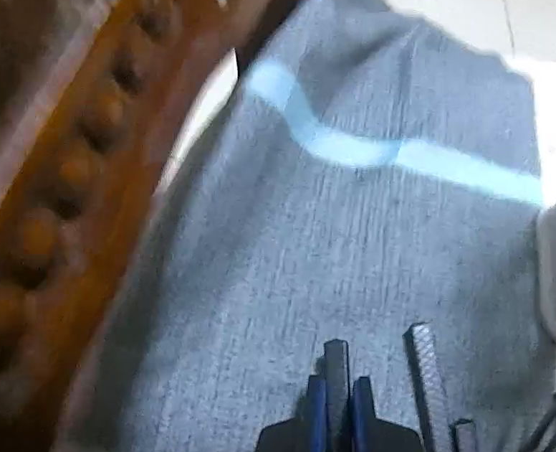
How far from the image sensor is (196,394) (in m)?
0.119

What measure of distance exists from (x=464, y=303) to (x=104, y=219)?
113 mm

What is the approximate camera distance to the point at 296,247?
14.2cm

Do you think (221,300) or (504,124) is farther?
(504,124)

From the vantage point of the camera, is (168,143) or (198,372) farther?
(198,372)

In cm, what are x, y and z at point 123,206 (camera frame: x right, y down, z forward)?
(-2.7, -0.4, 7.3)

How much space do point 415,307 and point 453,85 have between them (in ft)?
0.364

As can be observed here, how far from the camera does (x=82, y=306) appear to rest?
6.6cm

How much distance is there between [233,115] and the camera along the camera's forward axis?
0.427 feet

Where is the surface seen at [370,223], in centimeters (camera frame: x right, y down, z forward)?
(3.1, -0.1, 14.8)

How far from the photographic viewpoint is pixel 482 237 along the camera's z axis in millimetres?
145

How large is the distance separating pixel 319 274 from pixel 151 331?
0.181 feet

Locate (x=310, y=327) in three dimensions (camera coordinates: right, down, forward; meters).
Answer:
(0.010, 0.030, 0.130)

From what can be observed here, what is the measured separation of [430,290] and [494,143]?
0.077 metres

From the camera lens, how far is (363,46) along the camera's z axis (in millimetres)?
174

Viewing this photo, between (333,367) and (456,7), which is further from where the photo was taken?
(456,7)

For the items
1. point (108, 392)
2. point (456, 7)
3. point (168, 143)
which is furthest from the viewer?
point (456, 7)

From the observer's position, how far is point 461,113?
17.5 cm

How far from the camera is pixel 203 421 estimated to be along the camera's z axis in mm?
116

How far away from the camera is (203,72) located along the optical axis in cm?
8.9

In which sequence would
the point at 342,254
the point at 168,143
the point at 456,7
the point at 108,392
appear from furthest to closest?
the point at 456,7
the point at 342,254
the point at 108,392
the point at 168,143

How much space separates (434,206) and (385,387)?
0.221 ft

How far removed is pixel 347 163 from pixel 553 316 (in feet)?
0.303
